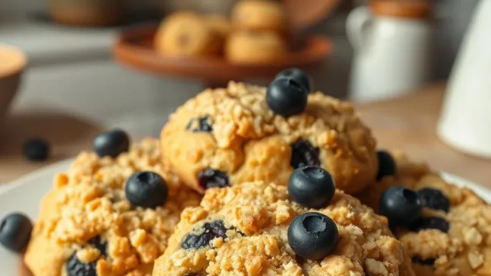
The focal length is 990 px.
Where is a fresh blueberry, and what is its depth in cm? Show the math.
Position in the image: (312, 236)
Edges: (286, 232), (337, 240)
Apparent size = sqrt((337 - 286)^2 + (240 - 232)^2) = 52 px
Actual size ≈ 1.5 cm
Depth = focal length * actual size / apparent size = 990 * 1.5 / 52 = 28.6 cm
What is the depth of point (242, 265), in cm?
29.5
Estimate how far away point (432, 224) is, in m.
0.343
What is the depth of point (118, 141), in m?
0.380
